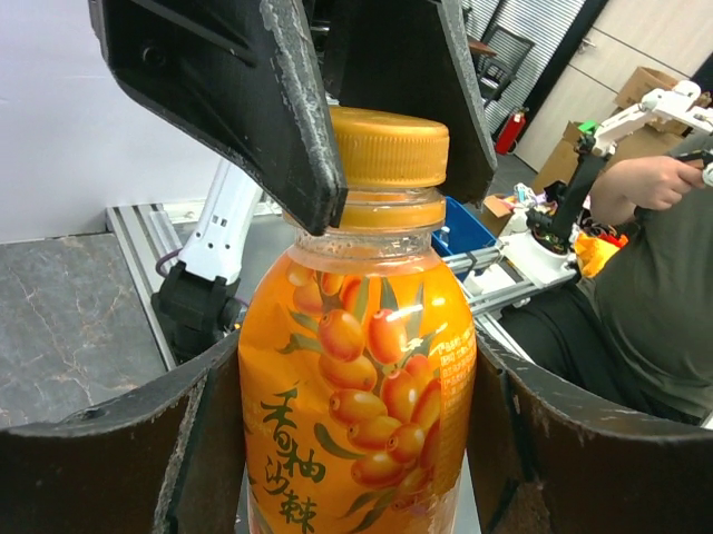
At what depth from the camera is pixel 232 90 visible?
0.311 ft

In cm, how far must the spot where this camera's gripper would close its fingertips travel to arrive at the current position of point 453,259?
79.2

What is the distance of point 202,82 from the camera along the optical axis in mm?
106

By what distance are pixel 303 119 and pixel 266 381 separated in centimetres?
5.2

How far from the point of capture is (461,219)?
6.211 feet

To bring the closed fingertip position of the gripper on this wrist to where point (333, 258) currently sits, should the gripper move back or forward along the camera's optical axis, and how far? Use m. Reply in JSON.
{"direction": "back", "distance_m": 0.051}

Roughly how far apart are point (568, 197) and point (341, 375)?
94.8 centimetres

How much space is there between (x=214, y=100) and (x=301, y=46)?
3.3cm

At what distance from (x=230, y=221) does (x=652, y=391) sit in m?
0.94

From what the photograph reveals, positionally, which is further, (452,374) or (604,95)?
(604,95)

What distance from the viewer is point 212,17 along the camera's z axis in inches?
3.60

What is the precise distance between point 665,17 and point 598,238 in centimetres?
194.6

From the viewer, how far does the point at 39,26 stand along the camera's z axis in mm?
515

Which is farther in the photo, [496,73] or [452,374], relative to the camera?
[496,73]

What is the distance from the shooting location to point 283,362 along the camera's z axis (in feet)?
0.32

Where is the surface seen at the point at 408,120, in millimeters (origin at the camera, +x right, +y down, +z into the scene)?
(10, -33, 97)

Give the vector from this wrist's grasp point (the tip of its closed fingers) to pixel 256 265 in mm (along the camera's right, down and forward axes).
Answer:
(-181, -24, 603)

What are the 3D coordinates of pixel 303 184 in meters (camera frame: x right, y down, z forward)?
(-0.011, -0.016, 0.082)

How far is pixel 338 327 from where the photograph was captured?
0.303 feet

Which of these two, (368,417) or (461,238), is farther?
(461,238)

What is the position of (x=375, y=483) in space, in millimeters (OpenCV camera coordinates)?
(3, 47, 96)

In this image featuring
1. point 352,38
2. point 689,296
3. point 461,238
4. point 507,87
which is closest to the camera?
point 352,38

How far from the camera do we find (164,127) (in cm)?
68.6

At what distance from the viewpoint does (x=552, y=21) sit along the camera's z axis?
3445 millimetres

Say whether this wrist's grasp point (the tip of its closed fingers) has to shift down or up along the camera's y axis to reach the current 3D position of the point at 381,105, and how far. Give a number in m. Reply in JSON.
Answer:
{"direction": "up", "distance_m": 0.068}

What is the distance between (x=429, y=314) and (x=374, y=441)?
3.0 centimetres

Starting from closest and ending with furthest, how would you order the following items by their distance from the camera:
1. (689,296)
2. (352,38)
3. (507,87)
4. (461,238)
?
(352,38)
(689,296)
(461,238)
(507,87)
